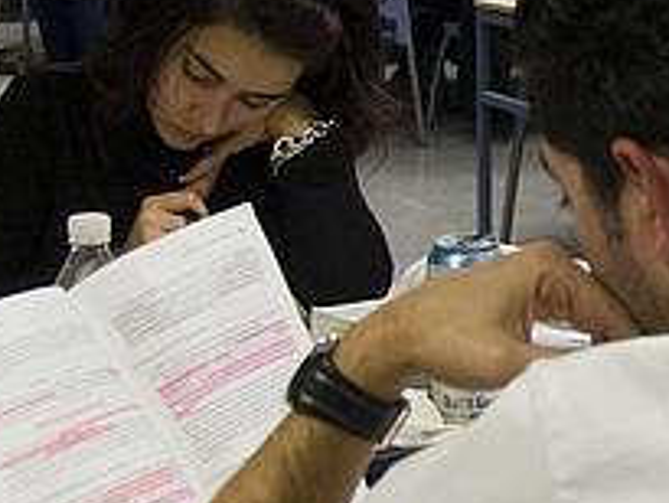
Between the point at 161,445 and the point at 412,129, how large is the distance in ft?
22.1

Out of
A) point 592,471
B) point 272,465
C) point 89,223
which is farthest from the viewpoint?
point 89,223

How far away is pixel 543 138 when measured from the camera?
123 cm

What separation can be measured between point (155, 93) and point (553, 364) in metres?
1.48

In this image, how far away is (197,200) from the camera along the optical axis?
237 cm

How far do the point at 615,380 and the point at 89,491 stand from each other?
2.16 ft

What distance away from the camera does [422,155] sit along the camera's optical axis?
7.86 m

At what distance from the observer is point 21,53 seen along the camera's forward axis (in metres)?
10.5

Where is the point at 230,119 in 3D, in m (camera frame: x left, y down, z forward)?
(0.12, -0.15, 2.50)

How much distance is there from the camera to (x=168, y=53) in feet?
8.07

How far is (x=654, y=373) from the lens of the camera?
1027 millimetres

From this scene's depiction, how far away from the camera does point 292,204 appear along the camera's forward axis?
255 cm

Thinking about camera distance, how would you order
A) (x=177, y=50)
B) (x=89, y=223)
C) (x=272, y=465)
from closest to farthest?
(x=272, y=465) → (x=89, y=223) → (x=177, y=50)

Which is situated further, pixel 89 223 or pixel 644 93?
pixel 89 223

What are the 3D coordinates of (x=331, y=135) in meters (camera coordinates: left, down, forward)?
(0.00, -0.13, 2.57)

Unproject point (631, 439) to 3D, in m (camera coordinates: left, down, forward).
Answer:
(-0.14, 0.09, 1.00)

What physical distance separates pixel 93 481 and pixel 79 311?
132 mm

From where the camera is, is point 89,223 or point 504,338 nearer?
point 504,338

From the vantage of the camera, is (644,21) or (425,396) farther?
(425,396)

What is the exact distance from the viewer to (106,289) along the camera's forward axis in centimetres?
168

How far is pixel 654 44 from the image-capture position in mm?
1130

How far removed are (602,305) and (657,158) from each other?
0.65 ft

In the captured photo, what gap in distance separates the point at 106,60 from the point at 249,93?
0.17 m
